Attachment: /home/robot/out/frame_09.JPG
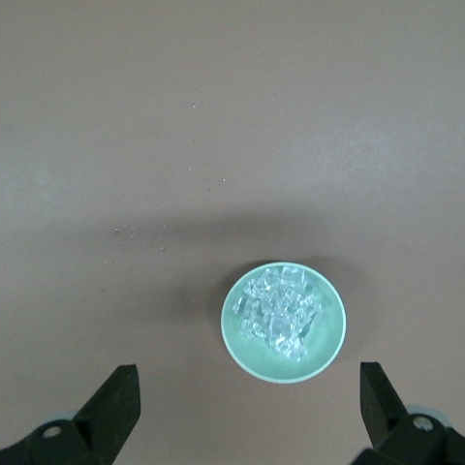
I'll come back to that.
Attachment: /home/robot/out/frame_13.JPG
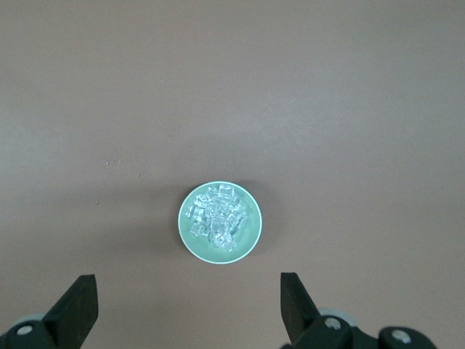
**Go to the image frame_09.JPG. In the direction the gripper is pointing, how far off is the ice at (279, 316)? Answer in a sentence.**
In the gripper's forward direction, the gap from the tips to the ice at (279, 316) measures 0.258 m.

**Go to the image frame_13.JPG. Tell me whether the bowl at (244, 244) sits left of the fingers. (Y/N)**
N.

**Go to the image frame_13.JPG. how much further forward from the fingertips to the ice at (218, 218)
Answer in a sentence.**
Along the gripper's pointing direction, the ice at (218, 218) lies ahead of the fingertips by 0.354 m.

